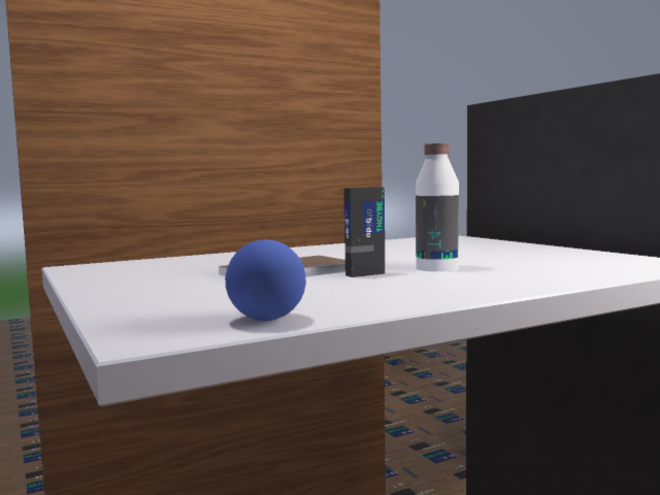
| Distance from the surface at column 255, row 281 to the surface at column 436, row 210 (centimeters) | 32.9 |
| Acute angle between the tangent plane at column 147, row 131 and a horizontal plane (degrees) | 90 |
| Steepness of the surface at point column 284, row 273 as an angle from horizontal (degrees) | 74 |
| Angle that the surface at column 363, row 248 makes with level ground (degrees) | 90 |
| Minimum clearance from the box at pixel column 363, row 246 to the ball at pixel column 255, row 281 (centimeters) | 18.7 |
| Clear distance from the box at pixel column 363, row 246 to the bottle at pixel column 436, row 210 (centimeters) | 4.9 |
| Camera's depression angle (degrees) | 7 |
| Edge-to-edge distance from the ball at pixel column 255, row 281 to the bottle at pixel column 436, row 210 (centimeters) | 26.2 |
